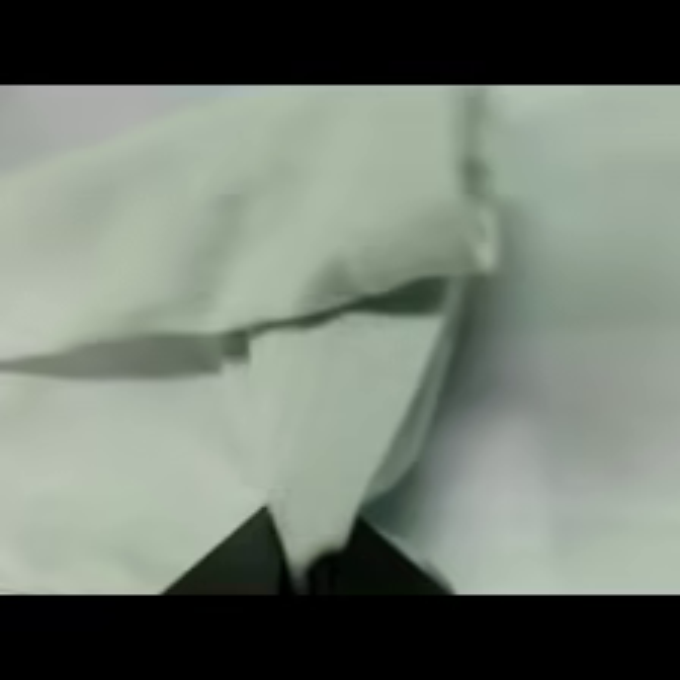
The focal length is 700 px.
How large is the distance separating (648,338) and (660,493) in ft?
0.116

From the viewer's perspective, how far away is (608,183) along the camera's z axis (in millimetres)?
144

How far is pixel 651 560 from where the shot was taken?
6.29 inches

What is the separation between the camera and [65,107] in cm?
21.5

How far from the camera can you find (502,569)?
18.2cm

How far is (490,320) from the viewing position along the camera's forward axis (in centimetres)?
16.2

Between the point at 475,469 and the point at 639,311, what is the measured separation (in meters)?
0.055

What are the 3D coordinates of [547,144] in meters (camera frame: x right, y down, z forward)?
(0.053, -0.049, 0.146)

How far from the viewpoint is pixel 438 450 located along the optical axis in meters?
0.180

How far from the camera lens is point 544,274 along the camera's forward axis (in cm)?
15.3

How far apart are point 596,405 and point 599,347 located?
13 millimetres

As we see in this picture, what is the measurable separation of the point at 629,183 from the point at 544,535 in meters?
0.085

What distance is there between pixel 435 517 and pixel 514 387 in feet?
0.144

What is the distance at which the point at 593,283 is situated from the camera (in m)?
0.150

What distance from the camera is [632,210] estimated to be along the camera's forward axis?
14.3cm

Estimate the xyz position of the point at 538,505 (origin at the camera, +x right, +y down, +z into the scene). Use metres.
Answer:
(0.060, 0.031, 0.171)

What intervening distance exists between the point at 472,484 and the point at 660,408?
0.049 metres

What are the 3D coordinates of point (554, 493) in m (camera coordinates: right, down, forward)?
(0.062, 0.028, 0.168)
